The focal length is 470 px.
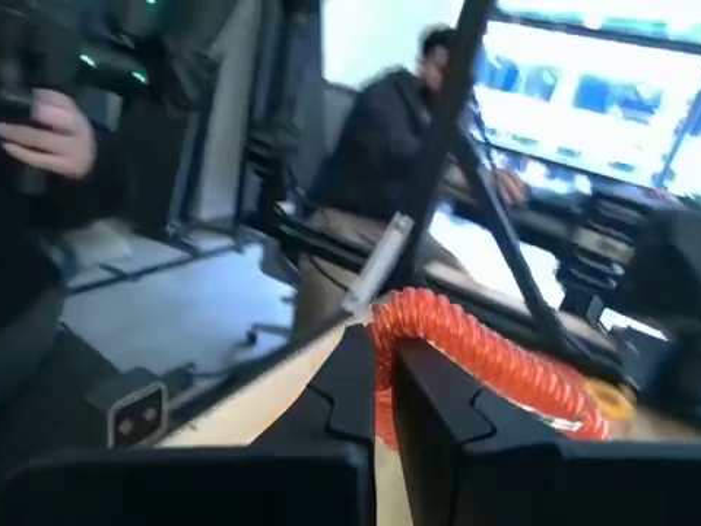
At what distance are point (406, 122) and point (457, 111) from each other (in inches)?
33.43

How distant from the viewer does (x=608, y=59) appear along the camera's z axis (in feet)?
9.75

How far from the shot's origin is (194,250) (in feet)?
9.06

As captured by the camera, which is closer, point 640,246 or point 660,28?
point 640,246

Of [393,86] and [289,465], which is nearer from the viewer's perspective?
[289,465]

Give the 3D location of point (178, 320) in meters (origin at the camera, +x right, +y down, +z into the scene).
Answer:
(-0.735, 0.247, 2.015)

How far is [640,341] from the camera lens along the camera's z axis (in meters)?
0.65

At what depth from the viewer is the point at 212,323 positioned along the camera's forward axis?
6.771ft

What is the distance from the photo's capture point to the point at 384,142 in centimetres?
138.3

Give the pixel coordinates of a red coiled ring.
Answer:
(487, 358)

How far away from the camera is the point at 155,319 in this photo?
1986 millimetres

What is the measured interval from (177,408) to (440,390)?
32.3 cm

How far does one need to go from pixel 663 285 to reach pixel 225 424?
0.31m

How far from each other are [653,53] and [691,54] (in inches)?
7.48

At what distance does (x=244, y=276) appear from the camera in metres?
2.58

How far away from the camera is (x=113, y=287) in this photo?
2144mm

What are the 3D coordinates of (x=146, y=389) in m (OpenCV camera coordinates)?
(-0.132, 0.082, 0.304)

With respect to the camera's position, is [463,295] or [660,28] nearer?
[463,295]
